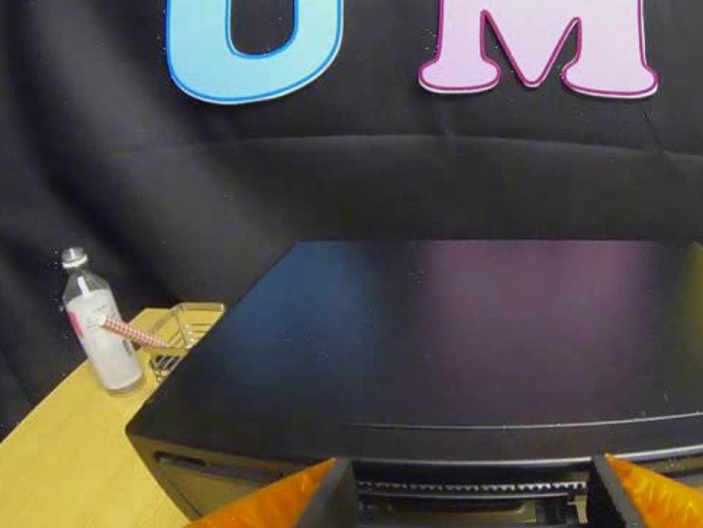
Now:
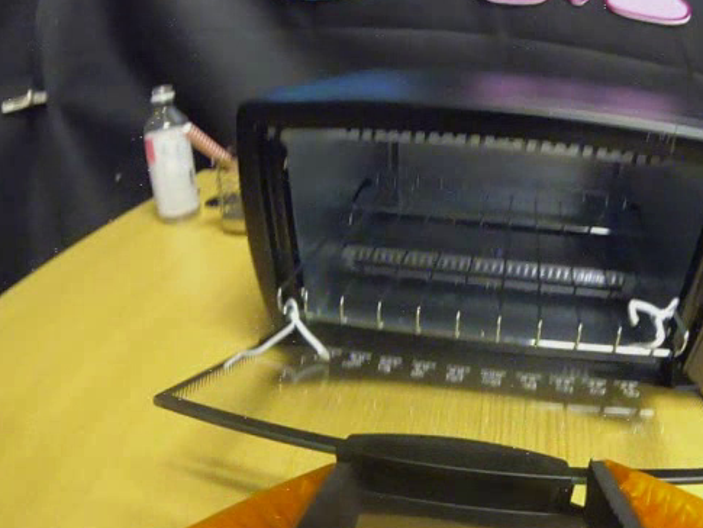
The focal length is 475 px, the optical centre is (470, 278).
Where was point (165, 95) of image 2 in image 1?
[78, 259]
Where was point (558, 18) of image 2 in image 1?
[511, 105]
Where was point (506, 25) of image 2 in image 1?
[452, 120]
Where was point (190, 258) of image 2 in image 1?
hidden
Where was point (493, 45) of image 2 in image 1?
[439, 146]
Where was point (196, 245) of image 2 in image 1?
hidden
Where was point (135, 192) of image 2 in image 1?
hidden
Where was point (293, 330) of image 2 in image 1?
out of view
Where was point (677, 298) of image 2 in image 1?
out of view
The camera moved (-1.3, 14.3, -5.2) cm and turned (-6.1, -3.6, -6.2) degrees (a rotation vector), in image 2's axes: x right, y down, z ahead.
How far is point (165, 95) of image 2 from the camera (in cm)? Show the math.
Same point in image 1: (78, 259)
Lens distortion: too large to triangulate
Depth ~ 43.1 cm
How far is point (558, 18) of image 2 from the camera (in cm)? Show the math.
Same point in image 1: (511, 105)
Lens distortion: too large to triangulate
Depth ~ 64.7 cm
